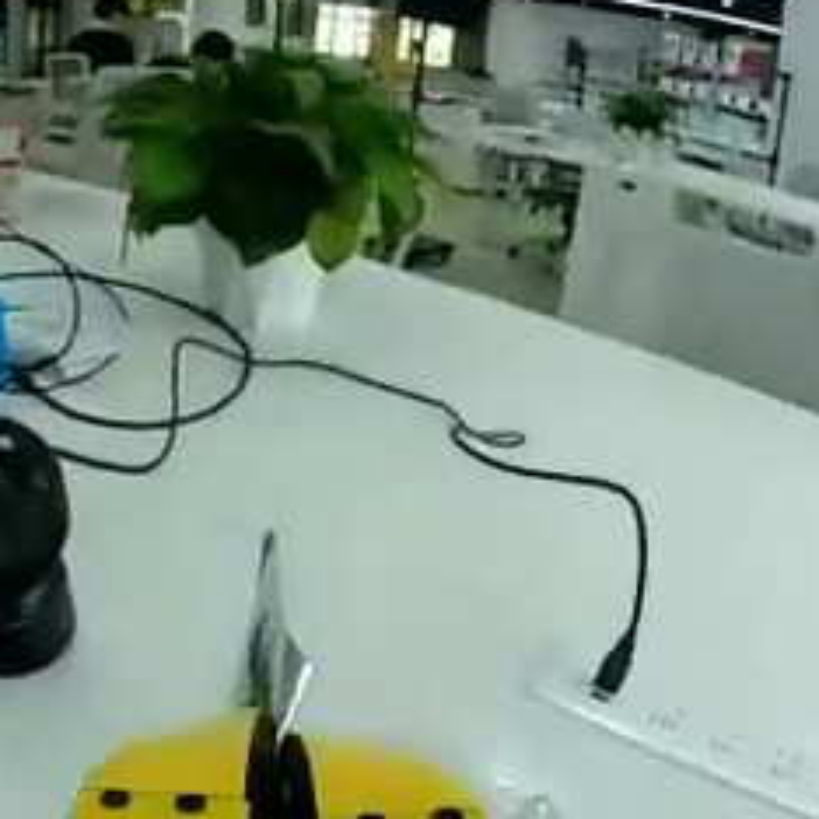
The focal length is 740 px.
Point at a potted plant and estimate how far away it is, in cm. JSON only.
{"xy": [292, 166], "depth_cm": 68.0}
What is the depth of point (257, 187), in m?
0.696
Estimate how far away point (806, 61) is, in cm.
384.2
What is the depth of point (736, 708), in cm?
36.1
